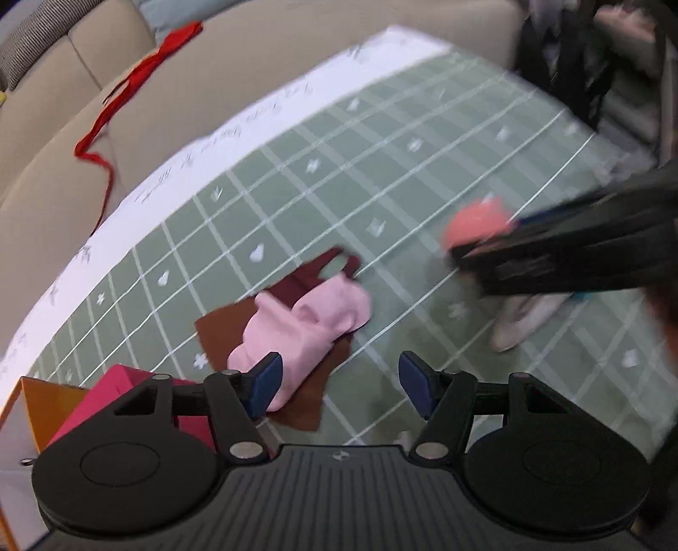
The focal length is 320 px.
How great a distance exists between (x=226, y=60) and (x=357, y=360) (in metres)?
0.547

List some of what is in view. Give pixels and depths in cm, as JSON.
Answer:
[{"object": "pink cloth", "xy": [305, 335], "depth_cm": 20.9}]

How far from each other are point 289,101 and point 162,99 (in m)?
0.277

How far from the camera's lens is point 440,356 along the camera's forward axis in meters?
0.220

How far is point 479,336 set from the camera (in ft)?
0.723

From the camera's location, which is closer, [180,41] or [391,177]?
[391,177]

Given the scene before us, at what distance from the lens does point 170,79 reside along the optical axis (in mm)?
443

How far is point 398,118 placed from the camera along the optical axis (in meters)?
0.314

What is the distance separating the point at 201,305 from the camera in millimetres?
267

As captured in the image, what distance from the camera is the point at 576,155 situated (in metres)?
0.263

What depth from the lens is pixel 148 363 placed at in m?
0.254

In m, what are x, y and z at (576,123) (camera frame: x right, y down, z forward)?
(0.299, -0.203, 0.278)

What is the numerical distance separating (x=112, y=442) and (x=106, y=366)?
0.292 m

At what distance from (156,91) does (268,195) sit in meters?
0.414

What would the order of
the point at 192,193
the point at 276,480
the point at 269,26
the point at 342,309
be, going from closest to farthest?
1. the point at 276,480
2. the point at 342,309
3. the point at 192,193
4. the point at 269,26

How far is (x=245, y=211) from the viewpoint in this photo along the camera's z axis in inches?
11.69

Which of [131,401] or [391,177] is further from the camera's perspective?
[391,177]

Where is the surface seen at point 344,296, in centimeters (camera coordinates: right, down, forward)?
(0.3, 0.9, 22.4)
